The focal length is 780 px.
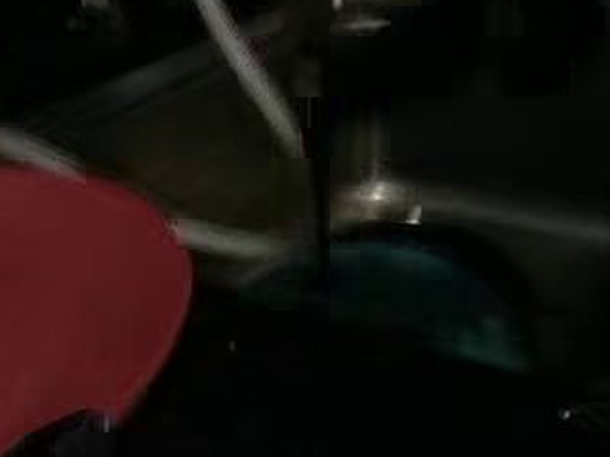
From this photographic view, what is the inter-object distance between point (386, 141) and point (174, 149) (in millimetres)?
253

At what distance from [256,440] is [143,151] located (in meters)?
0.36

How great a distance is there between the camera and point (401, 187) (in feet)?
2.37

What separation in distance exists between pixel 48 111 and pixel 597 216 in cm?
45.5

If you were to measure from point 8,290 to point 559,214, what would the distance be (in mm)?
543

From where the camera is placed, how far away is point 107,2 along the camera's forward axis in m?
0.54

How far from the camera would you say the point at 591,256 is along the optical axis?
63.4 centimetres

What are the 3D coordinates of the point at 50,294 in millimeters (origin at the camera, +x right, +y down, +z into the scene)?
(-75, 19, 227)

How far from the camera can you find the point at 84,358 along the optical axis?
19.8cm

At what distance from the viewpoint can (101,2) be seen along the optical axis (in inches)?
21.03

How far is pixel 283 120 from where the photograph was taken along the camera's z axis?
408 millimetres

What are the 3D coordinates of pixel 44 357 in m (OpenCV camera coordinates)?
(-0.069, 0.034, 0.202)

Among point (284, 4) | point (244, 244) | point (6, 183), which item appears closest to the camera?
point (6, 183)

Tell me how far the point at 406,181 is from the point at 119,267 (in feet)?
1.72

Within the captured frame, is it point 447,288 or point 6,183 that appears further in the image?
point 447,288

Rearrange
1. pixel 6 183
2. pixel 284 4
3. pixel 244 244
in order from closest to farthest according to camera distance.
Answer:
pixel 6 183, pixel 244 244, pixel 284 4

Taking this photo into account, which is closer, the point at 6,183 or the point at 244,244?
the point at 6,183

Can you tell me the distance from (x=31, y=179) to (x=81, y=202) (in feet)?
0.10

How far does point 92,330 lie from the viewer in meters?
0.21

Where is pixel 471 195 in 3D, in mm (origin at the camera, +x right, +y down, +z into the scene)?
(150, -29, 707)

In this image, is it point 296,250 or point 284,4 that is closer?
point 296,250

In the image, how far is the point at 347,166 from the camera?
2.343 ft

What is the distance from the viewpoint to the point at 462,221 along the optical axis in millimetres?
695
